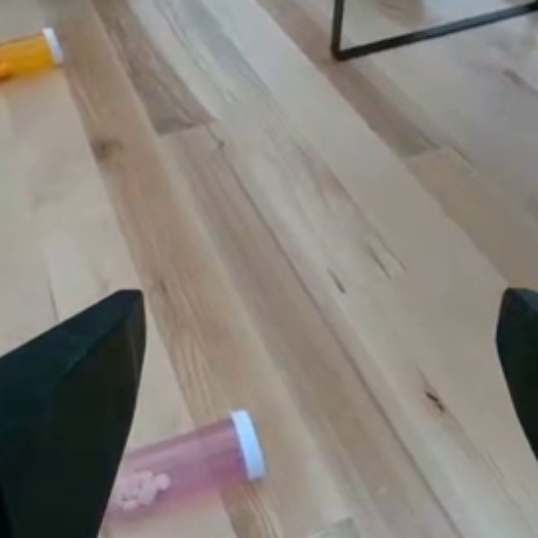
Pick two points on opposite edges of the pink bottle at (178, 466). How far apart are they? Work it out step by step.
Physical size ≈ 2.4 cm
Endpoints: (169, 440), (189, 498)
Size in pixels = sqrt((189 - 169)^2 + (498 - 440)^2) = 61 px
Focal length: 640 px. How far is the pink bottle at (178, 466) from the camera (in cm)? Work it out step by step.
Distance = focal length * physical size / size in pixels = 640 * 2.4 / 61 = 25.2 cm
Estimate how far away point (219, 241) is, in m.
0.35
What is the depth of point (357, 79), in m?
0.47
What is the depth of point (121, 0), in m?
0.56
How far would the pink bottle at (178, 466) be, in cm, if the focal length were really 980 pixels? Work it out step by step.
Distance = focal length * physical size / size in pixels = 980 * 2.4 / 61 = 38.6 cm
